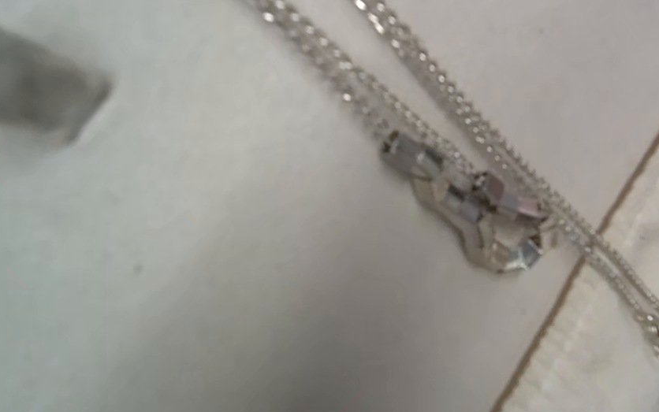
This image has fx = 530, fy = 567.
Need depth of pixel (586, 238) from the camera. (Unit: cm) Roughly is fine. 10 centimetres
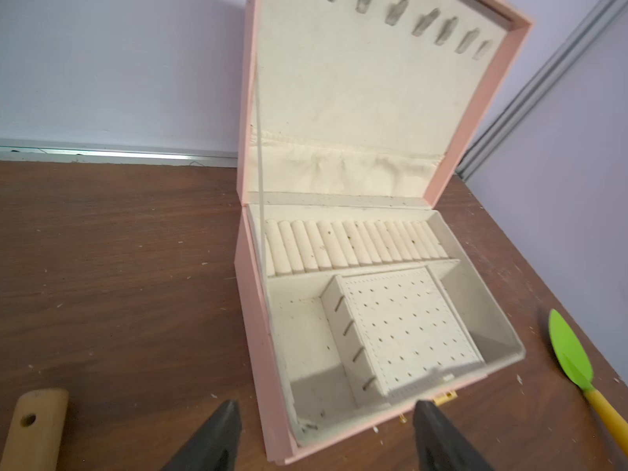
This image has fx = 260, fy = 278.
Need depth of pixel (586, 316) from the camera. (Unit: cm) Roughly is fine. 46 centimetres
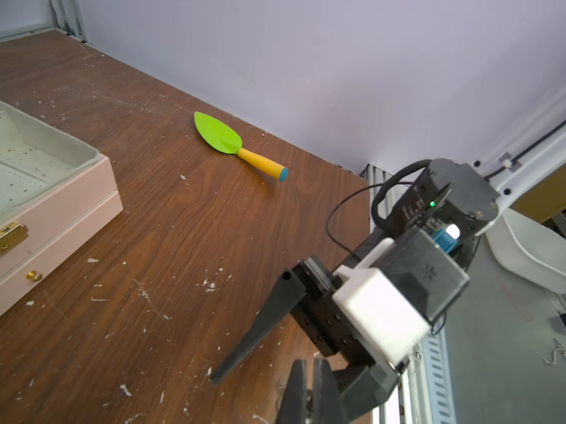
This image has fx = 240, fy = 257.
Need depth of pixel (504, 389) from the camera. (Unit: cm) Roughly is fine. 32 centimetres
